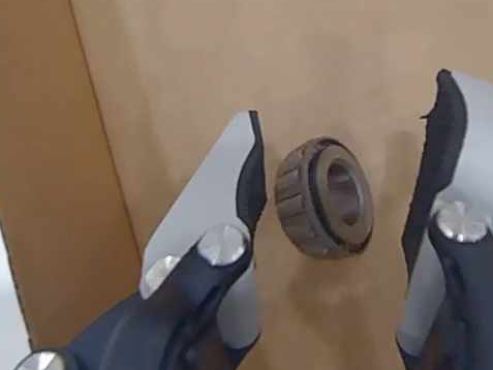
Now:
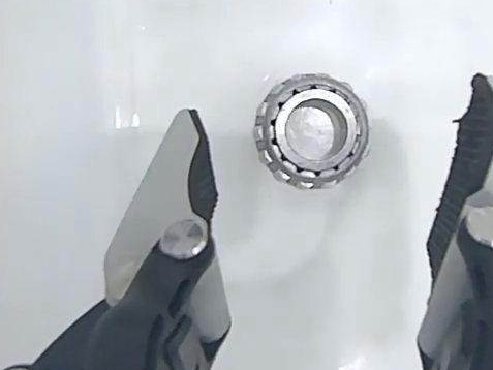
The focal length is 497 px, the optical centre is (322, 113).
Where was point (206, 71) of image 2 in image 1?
out of view
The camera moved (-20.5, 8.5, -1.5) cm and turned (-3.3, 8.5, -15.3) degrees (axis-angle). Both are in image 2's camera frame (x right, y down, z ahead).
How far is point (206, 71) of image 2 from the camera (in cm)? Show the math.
Match in image 1: out of view, so can't triangulate
Depth ≈ 16.6 cm
